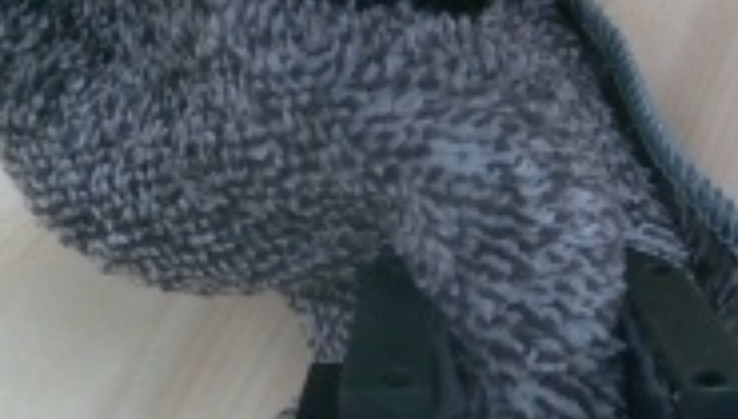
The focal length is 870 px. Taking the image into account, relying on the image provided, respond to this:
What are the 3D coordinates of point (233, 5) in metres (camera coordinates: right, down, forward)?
(-0.014, -0.022, 0.096)

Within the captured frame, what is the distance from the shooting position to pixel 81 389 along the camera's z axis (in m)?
0.152

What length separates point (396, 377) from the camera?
7.3 centimetres

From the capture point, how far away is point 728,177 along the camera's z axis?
0.171 m

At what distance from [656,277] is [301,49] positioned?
0.044 m

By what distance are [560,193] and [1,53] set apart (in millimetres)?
66

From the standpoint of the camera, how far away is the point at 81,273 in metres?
0.161

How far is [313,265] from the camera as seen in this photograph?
0.105m

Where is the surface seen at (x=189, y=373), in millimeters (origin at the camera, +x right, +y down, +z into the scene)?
(-31, 29, 153)

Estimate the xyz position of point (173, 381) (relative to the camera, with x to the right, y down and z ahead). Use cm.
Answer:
(-3.4, 3.0, 15.2)

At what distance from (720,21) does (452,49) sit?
121 millimetres

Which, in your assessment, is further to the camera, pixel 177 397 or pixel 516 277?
pixel 177 397

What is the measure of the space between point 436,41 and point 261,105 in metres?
0.020

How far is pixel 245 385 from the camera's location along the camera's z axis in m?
0.152

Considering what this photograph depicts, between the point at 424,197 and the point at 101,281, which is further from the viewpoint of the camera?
the point at 101,281

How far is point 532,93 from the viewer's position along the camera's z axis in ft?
0.296

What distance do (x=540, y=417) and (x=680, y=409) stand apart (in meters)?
0.013

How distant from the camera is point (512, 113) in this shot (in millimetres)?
88

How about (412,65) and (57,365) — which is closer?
(412,65)

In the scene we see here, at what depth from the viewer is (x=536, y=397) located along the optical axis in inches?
2.94
